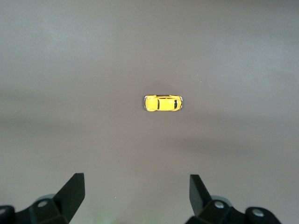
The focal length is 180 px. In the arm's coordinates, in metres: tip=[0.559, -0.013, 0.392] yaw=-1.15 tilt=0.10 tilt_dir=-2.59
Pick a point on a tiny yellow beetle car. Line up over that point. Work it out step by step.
Tiny yellow beetle car: at (162, 102)
Going straight down, the gripper lands at: (143, 104)
Offset right in the image ≈ 0.053 m
Offset up in the image ≈ 0.010 m
Image right, in the arm's axes = (cos(yaw), sin(yaw)) = (cos(-1.15), sin(-1.15)) = (0.408, -0.913)
Image up, in the arm's axes = (-sin(yaw), cos(yaw)) = (0.913, 0.408)
Move = offset right × image right + offset up × image up = 0.053 × (0.408, -0.913) + 0.010 × (0.913, 0.408) = (0.031, -0.044) m
New position = tip + move = (0.559, -0.013) + (0.031, -0.044) = (0.590, -0.057) m
Distance to move = √(0.031² + (-0.044)²) = 0.054 m
Lined up already (within 0.02 m)? 0.054 ≥ 0.02, so no
